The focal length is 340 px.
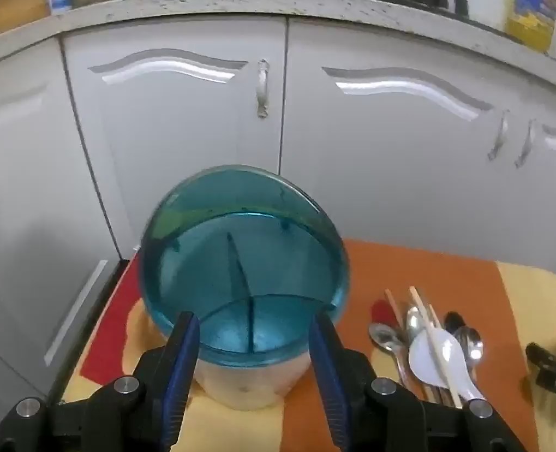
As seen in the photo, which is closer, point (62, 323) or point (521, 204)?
point (521, 204)

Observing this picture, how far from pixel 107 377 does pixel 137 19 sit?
55.8 centimetres

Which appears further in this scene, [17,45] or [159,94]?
[159,94]

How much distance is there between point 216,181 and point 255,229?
4.5 centimetres

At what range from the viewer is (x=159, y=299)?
171 mm

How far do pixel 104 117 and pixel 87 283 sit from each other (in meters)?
0.427

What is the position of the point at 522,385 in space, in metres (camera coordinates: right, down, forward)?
(0.252, 0.154, 0.244)

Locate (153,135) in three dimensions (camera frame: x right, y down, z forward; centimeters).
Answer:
(-25.3, -18.8, 63.9)

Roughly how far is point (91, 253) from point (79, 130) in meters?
0.321

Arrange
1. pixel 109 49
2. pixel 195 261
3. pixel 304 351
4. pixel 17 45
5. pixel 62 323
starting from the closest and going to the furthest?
pixel 304 351, pixel 195 261, pixel 17 45, pixel 109 49, pixel 62 323

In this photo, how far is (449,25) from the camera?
1.321ft

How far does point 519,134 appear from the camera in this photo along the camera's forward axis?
0.510 m

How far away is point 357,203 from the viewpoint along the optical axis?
26.84 inches

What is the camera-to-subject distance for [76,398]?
8.56 inches

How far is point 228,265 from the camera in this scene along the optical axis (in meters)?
0.220

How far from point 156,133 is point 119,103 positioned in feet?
0.335

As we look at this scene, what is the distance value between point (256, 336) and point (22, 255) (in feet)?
1.886

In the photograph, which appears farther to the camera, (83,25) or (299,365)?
(83,25)

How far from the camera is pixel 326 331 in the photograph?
0.107 meters

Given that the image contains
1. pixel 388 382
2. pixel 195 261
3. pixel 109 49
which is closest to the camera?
pixel 388 382

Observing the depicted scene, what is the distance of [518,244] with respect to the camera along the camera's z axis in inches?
26.65

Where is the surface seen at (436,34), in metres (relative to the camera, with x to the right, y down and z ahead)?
(0.250, -0.297, 0.418)

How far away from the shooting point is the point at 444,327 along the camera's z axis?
29.9 cm
